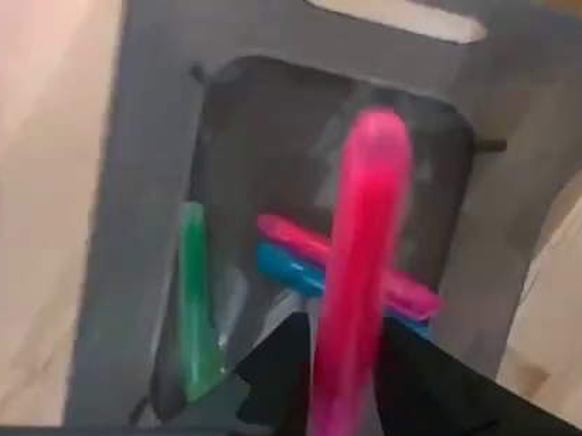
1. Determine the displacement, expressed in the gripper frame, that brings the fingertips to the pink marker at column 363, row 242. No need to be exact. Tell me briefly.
Should be 0 millimeters to the right, 30 millimeters up and 17 millimeters back.
